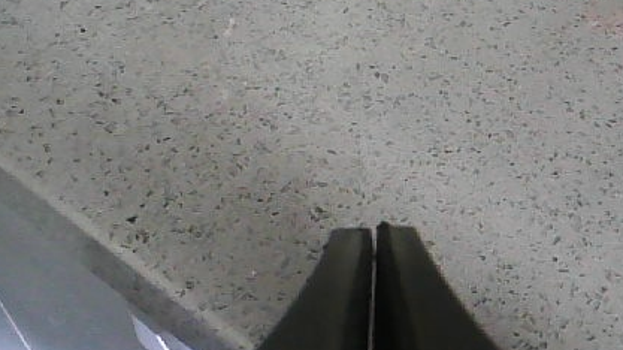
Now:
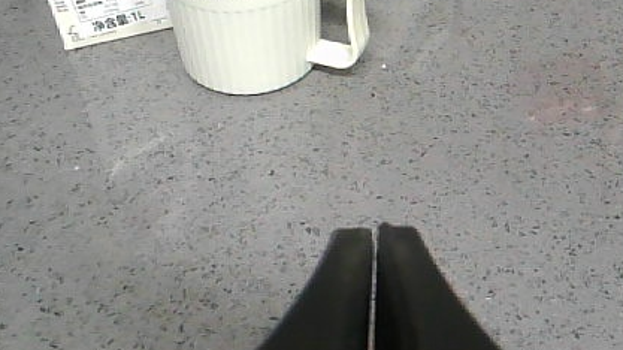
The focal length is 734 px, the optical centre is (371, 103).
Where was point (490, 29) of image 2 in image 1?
out of view
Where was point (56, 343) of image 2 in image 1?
[111, 129]
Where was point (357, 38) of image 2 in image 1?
out of view
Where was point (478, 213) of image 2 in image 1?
[554, 94]
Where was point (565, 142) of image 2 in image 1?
out of view
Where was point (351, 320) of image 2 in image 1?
on the gripper
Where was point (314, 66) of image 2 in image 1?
out of view
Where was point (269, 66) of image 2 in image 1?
out of view
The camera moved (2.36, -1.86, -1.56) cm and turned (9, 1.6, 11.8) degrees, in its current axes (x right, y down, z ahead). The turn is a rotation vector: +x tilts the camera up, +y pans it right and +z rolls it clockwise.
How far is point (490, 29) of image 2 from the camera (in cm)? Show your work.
Match in image 1: out of view, so can't triangulate
Depth by eye ~ 42.7 cm
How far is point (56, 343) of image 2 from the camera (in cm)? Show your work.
Match in image 1: (111, 129)
Lens distortion: small
With the camera's turn undone = (111, 129) rotated by (-9, -1.6, -11.8) degrees = (105, 303)
Parallax in x = 105 - 56 = 49 px
Pixels from centre = 105 - 371 = -266 px
Depth = (focal length * move right - pixels from centre * move ahead) / parallax = (734 * 2.36 - (-266) * (-1.56)) / 49 = (1732.24 - 414.96) / 49 = 1317.28 / 49 = 26.9 cm
